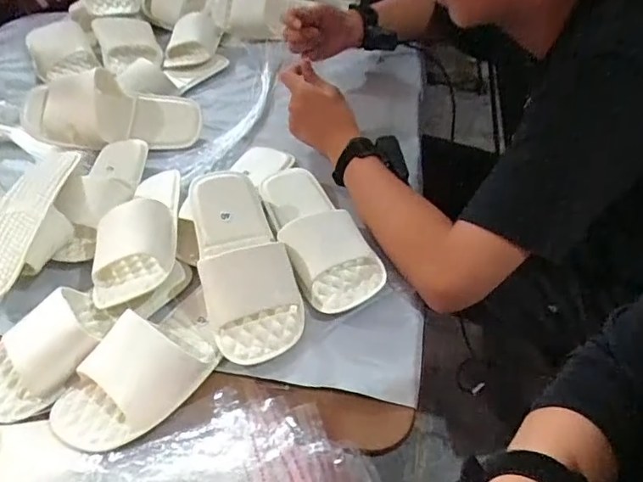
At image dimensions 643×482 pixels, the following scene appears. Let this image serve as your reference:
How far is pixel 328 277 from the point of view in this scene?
550 mm

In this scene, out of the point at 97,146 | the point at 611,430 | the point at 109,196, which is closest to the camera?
the point at 611,430

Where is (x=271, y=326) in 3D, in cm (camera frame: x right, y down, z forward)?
(-5.2, 8.9, 51.7)

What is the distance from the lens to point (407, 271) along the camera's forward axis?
1.772 feet

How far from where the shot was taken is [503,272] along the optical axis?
0.525m

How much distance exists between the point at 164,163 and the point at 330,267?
30.8 centimetres

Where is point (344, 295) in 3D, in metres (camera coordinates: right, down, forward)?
(0.025, 0.059, 0.531)

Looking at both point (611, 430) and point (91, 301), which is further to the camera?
point (91, 301)

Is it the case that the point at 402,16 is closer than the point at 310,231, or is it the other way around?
the point at 310,231

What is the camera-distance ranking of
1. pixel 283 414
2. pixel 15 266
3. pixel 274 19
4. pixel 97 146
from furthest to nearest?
pixel 274 19, pixel 97 146, pixel 15 266, pixel 283 414

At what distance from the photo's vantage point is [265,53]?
0.872 metres

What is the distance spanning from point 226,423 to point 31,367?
0.191 metres

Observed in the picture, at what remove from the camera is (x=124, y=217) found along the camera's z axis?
534 millimetres

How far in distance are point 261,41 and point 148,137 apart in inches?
11.86

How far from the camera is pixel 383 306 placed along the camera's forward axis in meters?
0.544

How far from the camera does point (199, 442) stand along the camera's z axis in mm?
432

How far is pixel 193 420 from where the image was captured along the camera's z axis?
0.465 metres

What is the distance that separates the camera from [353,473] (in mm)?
421

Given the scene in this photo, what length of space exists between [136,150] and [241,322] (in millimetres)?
328

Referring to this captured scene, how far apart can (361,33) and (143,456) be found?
26.33 inches

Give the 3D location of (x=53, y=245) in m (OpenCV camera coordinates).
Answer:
(-0.306, 0.005, 0.567)

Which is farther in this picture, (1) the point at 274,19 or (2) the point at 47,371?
(1) the point at 274,19

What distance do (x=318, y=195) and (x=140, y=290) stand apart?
0.785 feet
